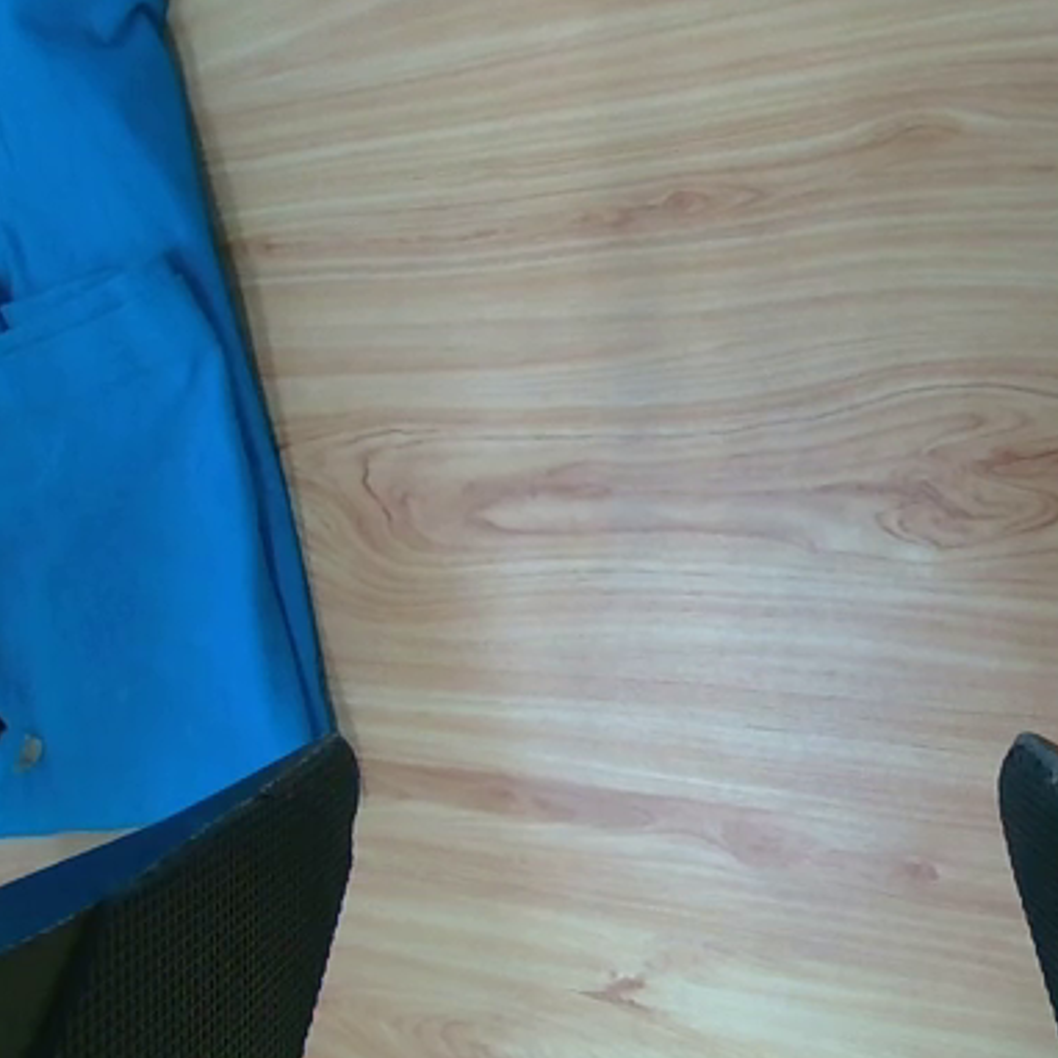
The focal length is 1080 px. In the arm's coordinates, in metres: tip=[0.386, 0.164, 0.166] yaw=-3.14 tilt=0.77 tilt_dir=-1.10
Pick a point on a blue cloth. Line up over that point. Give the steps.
Blue cloth: pixel (65, 416)
Going straight down, the gripper lands at: (911, 598)
Error right in the picture ≈ -0.286 m
Error up in the picture ≈ 0.047 m
Picture right, in the arm's axes = (cos(yaw), sin(yaw)) = (cos(-3.14), sin(-3.14)) = (-1.000, -0.002)
Picture up, in the arm's axes = (-sin(yaw), cos(yaw)) = (0.002, -1.000)
Move = error right · picture right + error up · picture up = -0.286 · (-1.000, -0.002) + 0.047 · (0.002, -1.000) = (0.286, -0.046) m
New position = tip + move = (0.386, 0.164) + (0.286, -0.046) = (0.672, 0.118) m
Distance to move = √(0.286² + (-0.046)²) = 0.290 m
Already lined up (within 0.02 m)? 0.290 ≥ 0.02, so no
